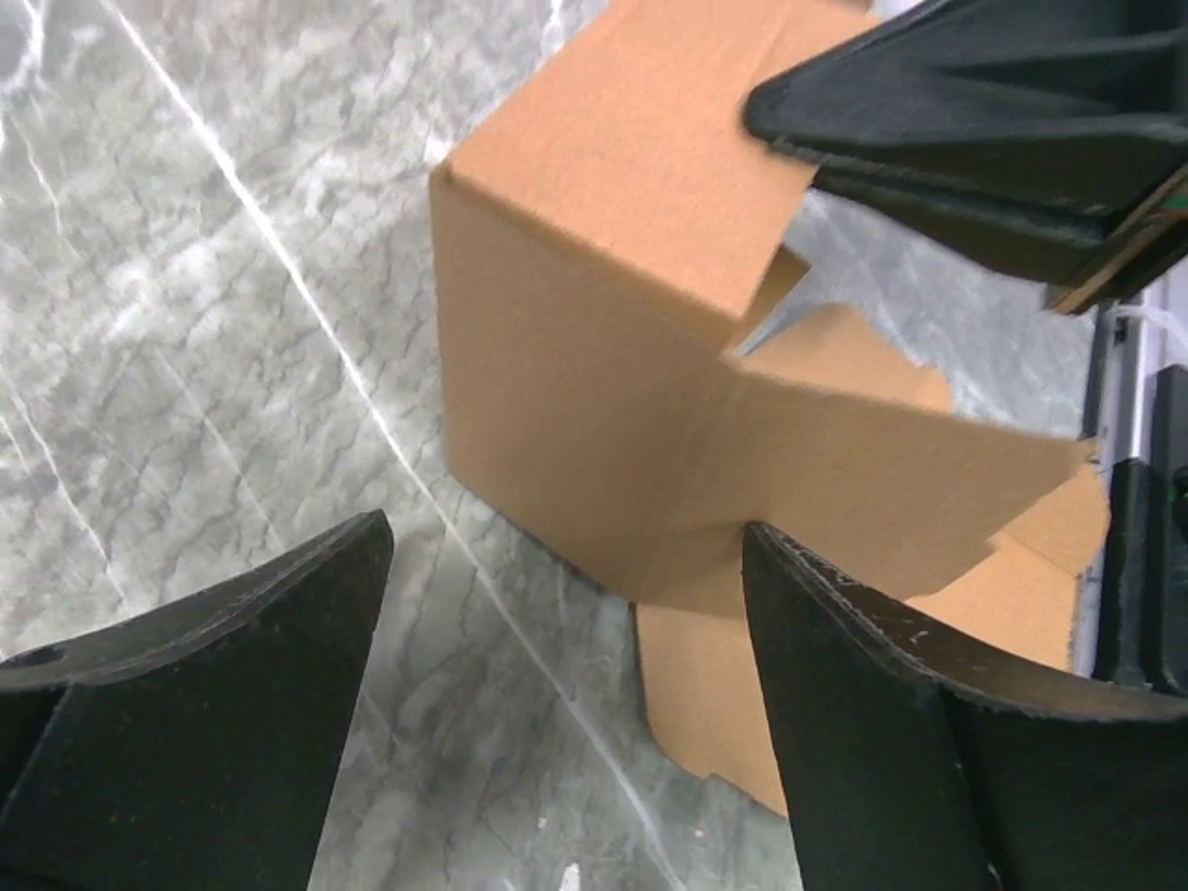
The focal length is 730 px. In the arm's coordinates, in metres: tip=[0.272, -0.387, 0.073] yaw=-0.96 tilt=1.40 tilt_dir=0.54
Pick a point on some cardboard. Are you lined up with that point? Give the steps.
Cardboard: pixel (613, 214)
Spot straight below the gripper: (488, 610)
Gap right in the picture ~ -0.009 m (as if seen from straight overhead; perspective puts the point's pixel right of the landing spot)
Gap up in the picture ~ 0.041 m
Picture right, in the arm's axes = (cos(yaw), sin(yaw)) = (cos(-0.96), sin(-0.96)) = (0.574, -0.819)
Picture up, in the arm's axes = (-sin(yaw), cos(yaw)) = (0.819, 0.574)
Move = gap right * picture right + gap up * picture up = -0.009 * (0.574, -0.819) + 0.041 * (0.819, 0.574) = (0.028, 0.031) m
Target = tip + move = (0.272, -0.387) + (0.028, 0.031) = (0.300, -0.356) m
Length of the move = sqrt(0.028**2 + 0.031**2) = 0.042 m
Lined up (within 0.02 m)? 0.042 >= 0.02, so no
